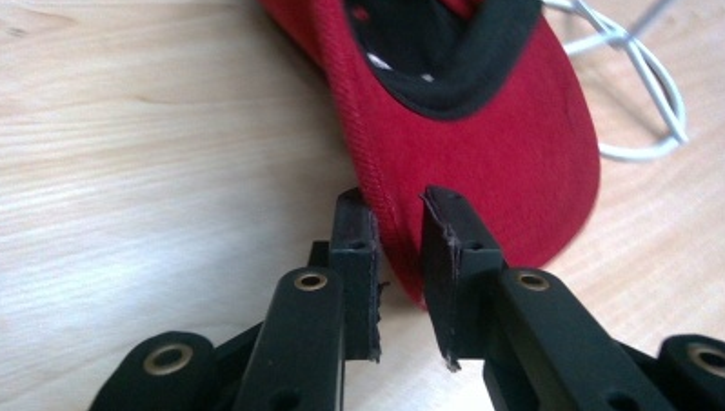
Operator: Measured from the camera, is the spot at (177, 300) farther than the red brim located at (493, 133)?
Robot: No
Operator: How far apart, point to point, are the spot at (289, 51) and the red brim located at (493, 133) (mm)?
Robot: About 110 mm.
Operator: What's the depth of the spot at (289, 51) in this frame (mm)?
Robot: It's about 197 mm away.
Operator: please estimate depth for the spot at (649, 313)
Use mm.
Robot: 176 mm.
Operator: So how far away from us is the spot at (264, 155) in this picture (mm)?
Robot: It's about 165 mm away.
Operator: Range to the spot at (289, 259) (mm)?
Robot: The spot at (289, 259) sits about 147 mm away.
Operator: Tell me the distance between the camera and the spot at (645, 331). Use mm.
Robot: 172 mm or so.
